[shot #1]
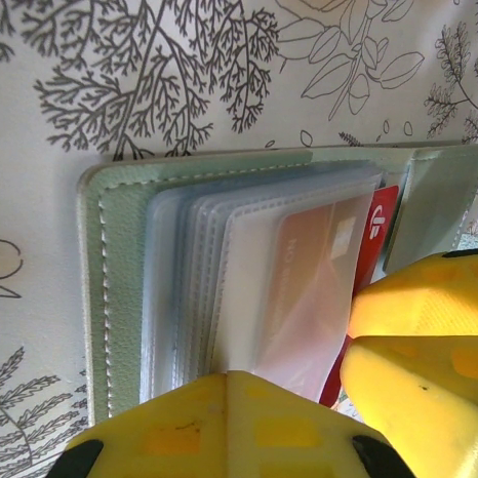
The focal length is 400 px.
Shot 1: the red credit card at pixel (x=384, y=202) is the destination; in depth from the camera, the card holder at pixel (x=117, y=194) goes farther
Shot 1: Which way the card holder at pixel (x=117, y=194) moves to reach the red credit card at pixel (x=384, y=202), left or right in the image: right.
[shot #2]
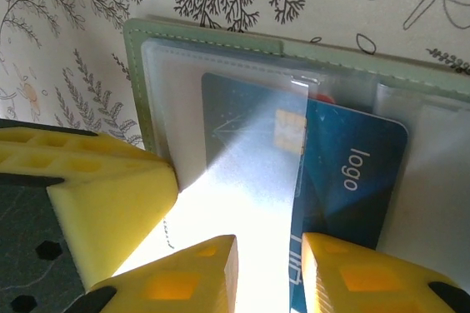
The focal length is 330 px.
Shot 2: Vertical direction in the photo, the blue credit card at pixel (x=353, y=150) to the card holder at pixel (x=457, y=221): down.
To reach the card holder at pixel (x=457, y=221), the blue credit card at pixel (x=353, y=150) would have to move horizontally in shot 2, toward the right.
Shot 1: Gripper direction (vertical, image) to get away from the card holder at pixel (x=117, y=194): down.
